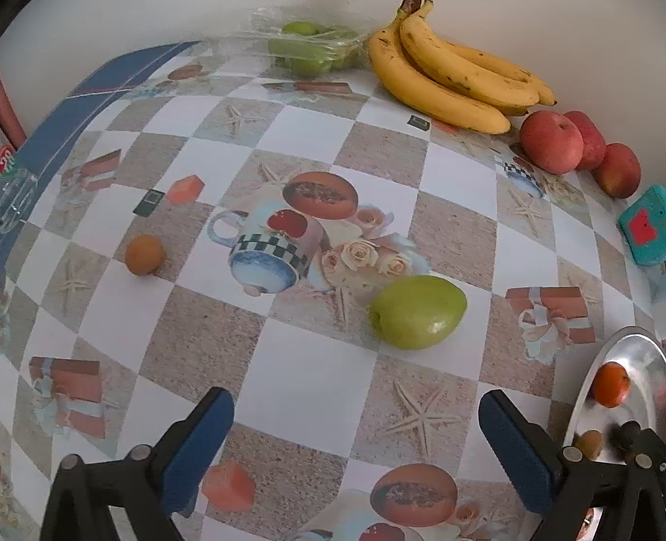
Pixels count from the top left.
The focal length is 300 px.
How far apart, point to point, are pixel <151, 202> and pixel <361, 306> in centimetres? Round it. Just the number. -> 18
How far do you reckon pixel <157, 330> is from pixel <262, 314> in centimetres? Round it. Just the number. -> 7
What is the distance between the camera and pixel <495, 232> in centimetres? Round it. Just the number. -> 20
At what distance from the camera does pixel <151, 202> appear in centimetres? Round it. Just the number. -> 20
Measure pixel <495, 232> to pixel <213, 227>, straight line. (Unit: centimetres) Round it. Just the number. -> 21
What is the distance between the camera and pixel <213, 227> in centimetres? Round it. Just the number. -> 19
Is the separation between pixel <157, 330> and the camera under 7.8 centimetres? -> No.
